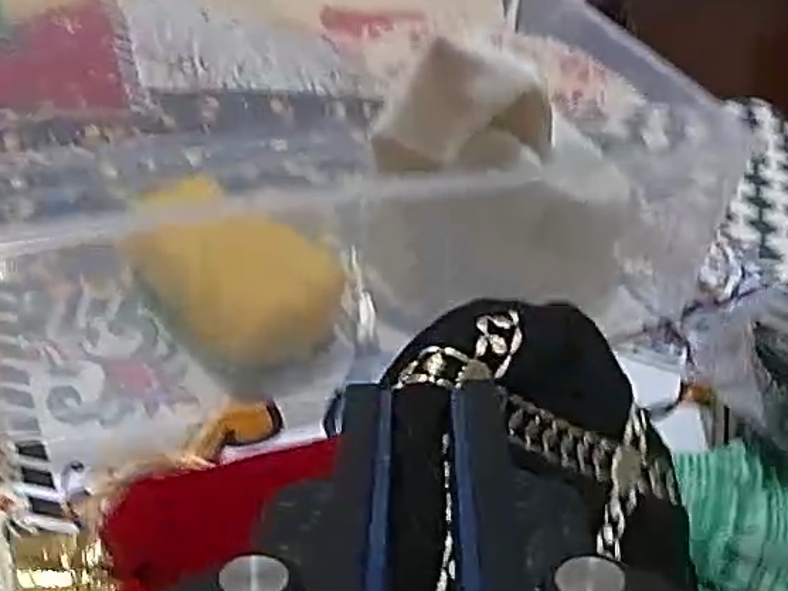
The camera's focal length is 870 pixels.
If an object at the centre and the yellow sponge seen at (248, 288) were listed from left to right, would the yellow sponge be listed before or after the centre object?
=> Before
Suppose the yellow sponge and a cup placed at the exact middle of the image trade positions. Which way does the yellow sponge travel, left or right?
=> Right
